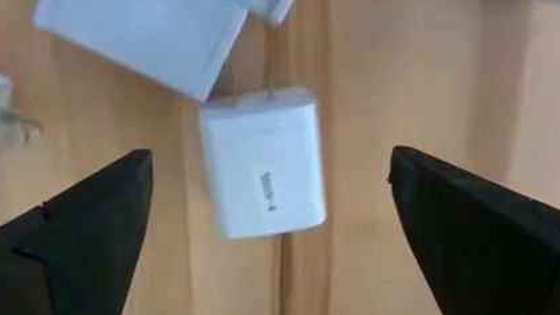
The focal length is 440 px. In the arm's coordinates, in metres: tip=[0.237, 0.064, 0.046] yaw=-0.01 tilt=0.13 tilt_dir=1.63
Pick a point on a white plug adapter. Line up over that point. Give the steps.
White plug adapter: pixel (259, 126)
Where the gripper would land: (273, 130)
Error right in the image ≈ -0.005 m
Error up in the image ≈ 0.002 m
Image right, in the arm's axes = (cos(yaw), sin(yaw)) = (cos(-0.01), sin(-0.01)) = (1.000, -0.010)
Image up, in the arm's axes = (-sin(yaw), cos(yaw)) = (0.010, 1.000)
Move = error right × image right + error up × image up = -0.005 × (1.000, -0.010) + 0.002 × (0.010, 1.000) = (-0.005, 0.002) m
New position = tip + move = (0.237, 0.064) + (-0.005, 0.002) = (0.232, 0.066) m
Length of the move = √((-0.005)² + 0.002²) = 0.005 m
Lined up to begin with (within 0.02 m)? 0.005 < 0.02, so yes
